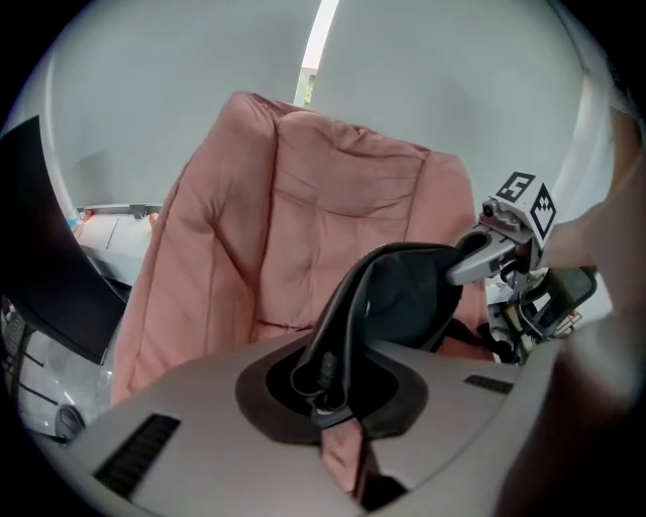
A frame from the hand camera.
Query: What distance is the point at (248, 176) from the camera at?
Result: about 24.2 cm
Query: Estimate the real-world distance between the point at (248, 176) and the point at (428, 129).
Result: about 58.0 cm
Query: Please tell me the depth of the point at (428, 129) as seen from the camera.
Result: about 36.4 cm
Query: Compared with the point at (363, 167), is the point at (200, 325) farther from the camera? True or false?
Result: false
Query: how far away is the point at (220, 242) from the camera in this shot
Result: about 23.0 cm
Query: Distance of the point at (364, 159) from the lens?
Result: about 29.7 cm
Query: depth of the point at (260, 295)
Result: about 31.6 cm
